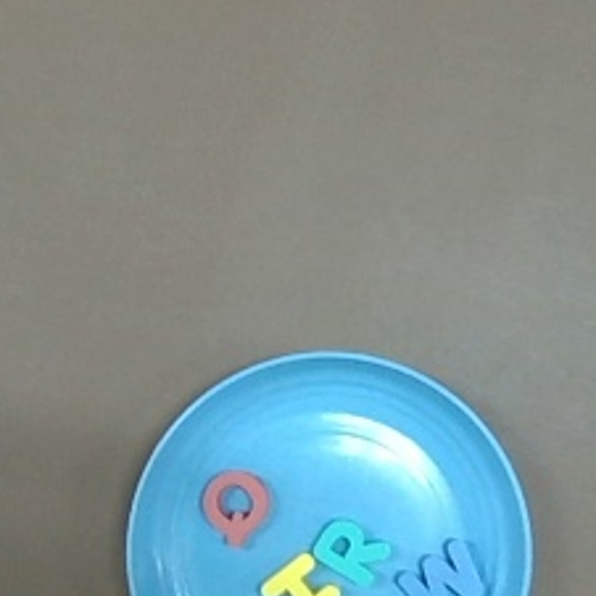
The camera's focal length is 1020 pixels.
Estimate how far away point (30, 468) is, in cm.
52.0
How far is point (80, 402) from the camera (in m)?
0.520
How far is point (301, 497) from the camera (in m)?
0.513
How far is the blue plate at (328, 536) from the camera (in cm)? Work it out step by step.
Physical size ≈ 19.6 cm
Edges: (127, 555), (531, 555)
Size in pixels = 531 − 127 = 404 px
Distance from the camera = focal length × physical size / size in pixels = 1020 × 19.6 / 404 = 49.5 cm
